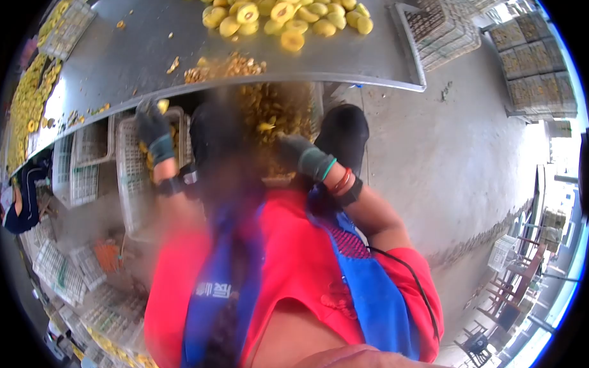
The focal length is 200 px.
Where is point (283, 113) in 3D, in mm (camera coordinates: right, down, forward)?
(-42, -267, 715)

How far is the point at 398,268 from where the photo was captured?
0.241 metres

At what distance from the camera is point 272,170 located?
79.5 cm

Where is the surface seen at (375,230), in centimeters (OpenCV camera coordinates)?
(16.6, 9.7, 37.3)

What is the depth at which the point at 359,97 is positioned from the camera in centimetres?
91.5

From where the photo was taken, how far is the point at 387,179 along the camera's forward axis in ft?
3.237

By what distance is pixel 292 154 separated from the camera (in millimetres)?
393

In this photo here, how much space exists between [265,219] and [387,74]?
1.903 feet

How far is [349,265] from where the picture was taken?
0.813 ft

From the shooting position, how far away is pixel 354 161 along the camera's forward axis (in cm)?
47.9

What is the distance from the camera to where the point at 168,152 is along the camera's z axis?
13.01 inches

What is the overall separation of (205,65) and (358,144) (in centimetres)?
48.5

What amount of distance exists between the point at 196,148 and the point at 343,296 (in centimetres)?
45.0

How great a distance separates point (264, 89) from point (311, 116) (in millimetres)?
213

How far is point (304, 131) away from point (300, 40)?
38.0cm

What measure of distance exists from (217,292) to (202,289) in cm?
1.9

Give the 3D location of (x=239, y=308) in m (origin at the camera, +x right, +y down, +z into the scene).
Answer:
(-0.057, 0.130, 0.169)

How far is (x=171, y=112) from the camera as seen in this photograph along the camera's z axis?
0.580 meters
